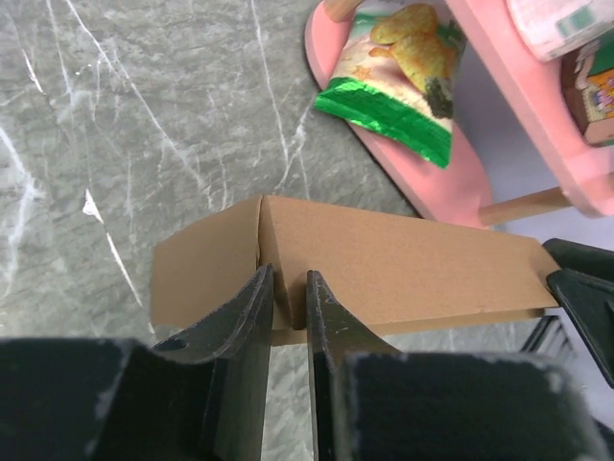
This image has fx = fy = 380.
Operator: Is it the spot at (463,95) or the spot at (309,14) that's closer to the camera?
Robot: spot at (309,14)
Operator: Is it the spot at (306,361) or the spot at (521,253) that's closer to the camera?
Robot: spot at (521,253)
Operator: Is it the spot at (113,112) or the spot at (253,150) that's closer to the camera?
Robot: spot at (113,112)
Operator: Find the distance between the spot at (463,95) and the spot at (306,361). In centimetres, please.
Robot: 54.3
Operator: Give me the range from the camera to the spot at (176,224). In centimetres, please.
Robot: 32.5
Operator: Any idea how far the spot at (176,224) is from the spot at (309,14), in centimetres?
Robot: 33.5
